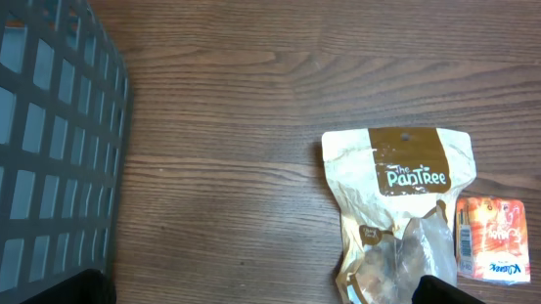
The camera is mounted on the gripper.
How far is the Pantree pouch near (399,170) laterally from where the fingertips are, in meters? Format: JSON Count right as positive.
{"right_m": 0.123}
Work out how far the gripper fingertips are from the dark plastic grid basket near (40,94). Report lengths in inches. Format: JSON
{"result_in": 6.6}
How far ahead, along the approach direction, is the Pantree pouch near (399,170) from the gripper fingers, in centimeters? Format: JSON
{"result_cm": 18.4}
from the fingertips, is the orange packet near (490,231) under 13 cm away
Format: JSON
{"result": false}
